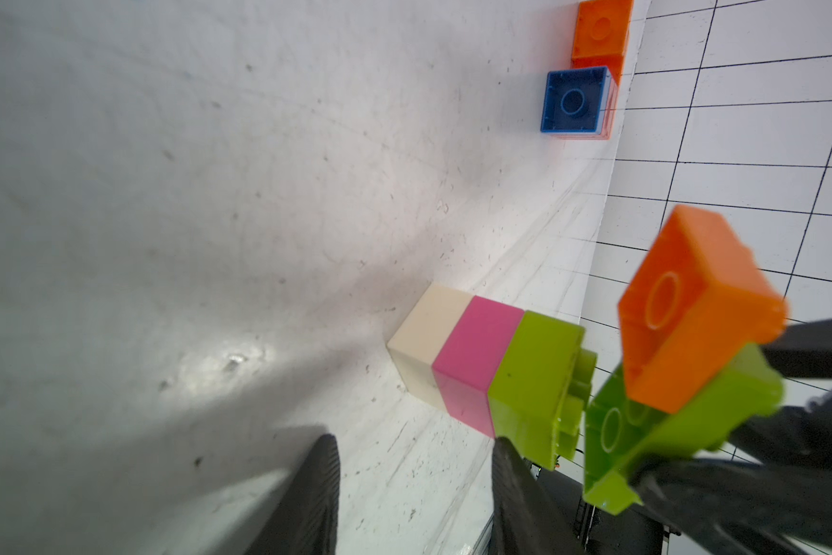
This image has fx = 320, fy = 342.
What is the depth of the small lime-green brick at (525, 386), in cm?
9.5
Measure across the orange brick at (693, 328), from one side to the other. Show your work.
Real size: about 2.9 cm
Edge pixels: (643, 262), (722, 367)
Apparent size = sqrt((722 - 643)^2 + (367 - 262)^2) = 131 px
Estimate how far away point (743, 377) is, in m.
0.06
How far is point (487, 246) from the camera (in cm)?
16.5
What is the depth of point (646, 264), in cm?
8.2
